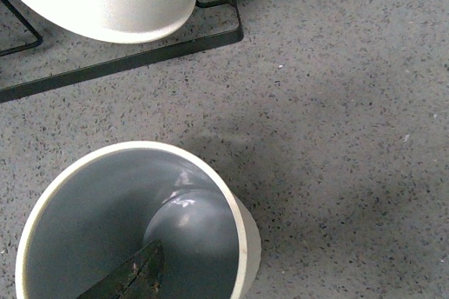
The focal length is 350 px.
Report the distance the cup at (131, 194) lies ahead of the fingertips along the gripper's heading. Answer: 6.5 centimetres
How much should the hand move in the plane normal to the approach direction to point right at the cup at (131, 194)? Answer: left: 7.7 centimetres and down: 2.5 centimetres
